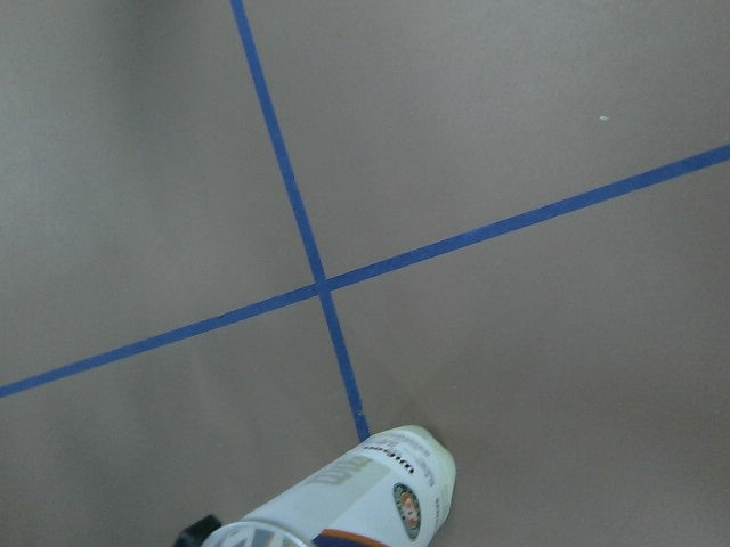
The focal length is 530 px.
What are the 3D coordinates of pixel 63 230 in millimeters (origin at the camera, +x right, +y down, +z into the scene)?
(-279, -38, 485)

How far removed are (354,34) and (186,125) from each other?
162 millimetres

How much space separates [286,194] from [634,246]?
10.42 inches

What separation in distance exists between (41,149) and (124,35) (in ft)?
0.436

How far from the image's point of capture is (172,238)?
457 mm

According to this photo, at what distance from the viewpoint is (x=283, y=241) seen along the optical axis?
1.417 ft

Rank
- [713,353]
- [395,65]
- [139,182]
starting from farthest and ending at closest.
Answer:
[139,182], [395,65], [713,353]

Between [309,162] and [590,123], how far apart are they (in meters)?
0.213

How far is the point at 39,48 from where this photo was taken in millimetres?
492

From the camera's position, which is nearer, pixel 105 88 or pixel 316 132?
pixel 316 132

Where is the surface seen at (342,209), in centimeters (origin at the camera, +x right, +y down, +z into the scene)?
(-1.8, -5.0, 42.0)

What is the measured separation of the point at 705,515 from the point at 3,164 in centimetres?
65.5

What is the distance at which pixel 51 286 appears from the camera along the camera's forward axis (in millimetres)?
488

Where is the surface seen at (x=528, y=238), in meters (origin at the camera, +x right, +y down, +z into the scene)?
(0.120, -0.024, 0.386)

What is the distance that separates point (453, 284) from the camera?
0.398 metres

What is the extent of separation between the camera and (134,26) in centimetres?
46.7

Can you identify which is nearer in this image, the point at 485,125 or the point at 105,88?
the point at 485,125

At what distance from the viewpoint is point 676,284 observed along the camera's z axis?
36.2 centimetres

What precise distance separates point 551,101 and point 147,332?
0.380 metres

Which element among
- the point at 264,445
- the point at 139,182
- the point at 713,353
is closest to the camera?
the point at 713,353

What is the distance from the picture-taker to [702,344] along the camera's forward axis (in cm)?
35.8

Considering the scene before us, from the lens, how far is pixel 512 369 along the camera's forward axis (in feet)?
1.272

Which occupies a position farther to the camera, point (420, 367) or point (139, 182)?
point (139, 182)
